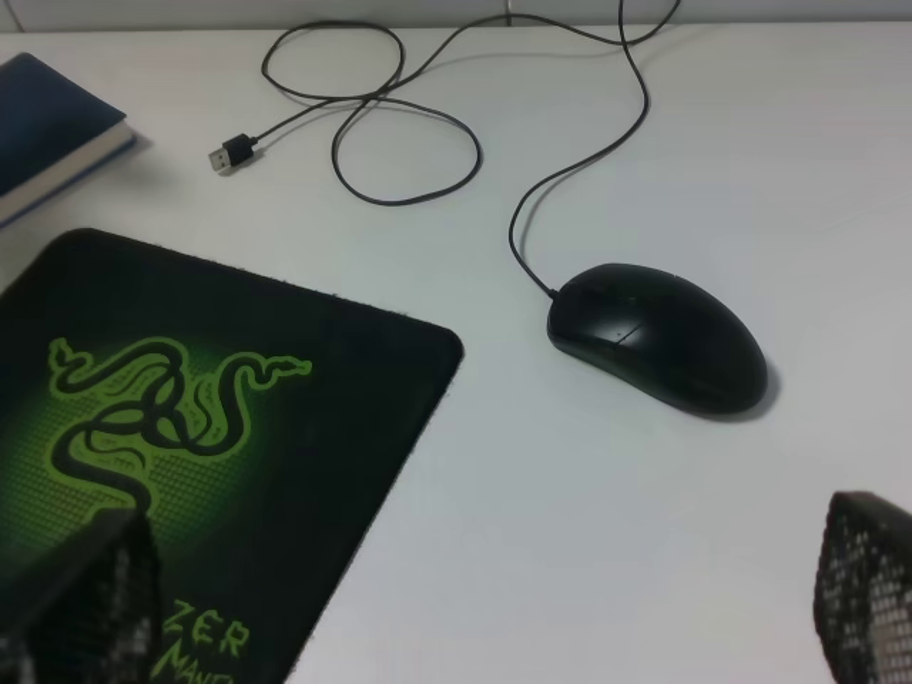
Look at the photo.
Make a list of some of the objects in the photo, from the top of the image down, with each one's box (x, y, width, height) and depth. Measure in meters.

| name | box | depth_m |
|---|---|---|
| dark blue book | [0, 53, 135, 174] | 0.589 |
| black green mouse pad | [0, 229, 462, 455] | 0.440 |
| black computer mouse | [547, 264, 221, 149] | 0.414 |

